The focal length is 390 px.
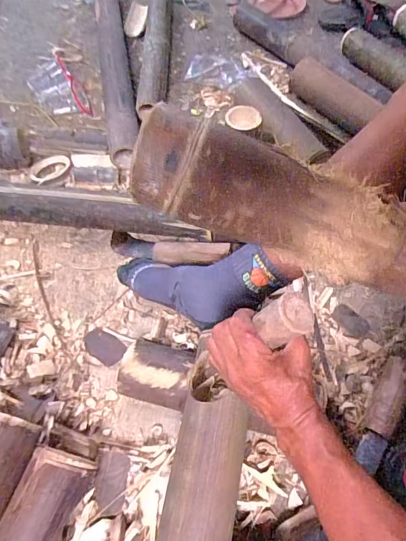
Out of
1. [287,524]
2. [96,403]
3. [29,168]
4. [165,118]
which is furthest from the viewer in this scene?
[29,168]

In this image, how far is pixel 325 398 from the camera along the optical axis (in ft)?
1.674

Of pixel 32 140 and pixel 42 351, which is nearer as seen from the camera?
pixel 42 351

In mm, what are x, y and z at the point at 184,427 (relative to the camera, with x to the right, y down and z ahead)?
(-18, 182, 455)

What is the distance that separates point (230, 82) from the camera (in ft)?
2.974

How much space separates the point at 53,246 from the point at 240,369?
1.507 ft

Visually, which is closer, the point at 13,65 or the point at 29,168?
the point at 29,168

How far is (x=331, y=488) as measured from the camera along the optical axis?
32.7cm

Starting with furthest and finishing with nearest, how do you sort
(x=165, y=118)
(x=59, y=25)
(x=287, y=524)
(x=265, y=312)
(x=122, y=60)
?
(x=59, y=25), (x=122, y=60), (x=287, y=524), (x=265, y=312), (x=165, y=118)

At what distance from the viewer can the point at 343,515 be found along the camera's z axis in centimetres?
31.0

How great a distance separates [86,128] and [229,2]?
1.951 ft

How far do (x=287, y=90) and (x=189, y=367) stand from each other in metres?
0.699

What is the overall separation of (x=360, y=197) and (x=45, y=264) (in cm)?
57.1

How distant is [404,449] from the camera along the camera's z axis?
0.506m

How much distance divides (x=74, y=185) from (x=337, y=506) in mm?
662

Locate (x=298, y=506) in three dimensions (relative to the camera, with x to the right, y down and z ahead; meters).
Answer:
(0.126, 0.307, 0.493)

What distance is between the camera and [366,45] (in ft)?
2.564

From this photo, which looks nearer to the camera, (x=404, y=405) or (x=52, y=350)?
(x=404, y=405)

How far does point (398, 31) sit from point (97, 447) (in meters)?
1.084

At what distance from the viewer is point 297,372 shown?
0.381 m

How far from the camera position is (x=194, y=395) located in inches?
18.91

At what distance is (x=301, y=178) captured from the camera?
243 mm

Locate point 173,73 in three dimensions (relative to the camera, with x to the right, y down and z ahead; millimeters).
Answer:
(-60, -449, 904)
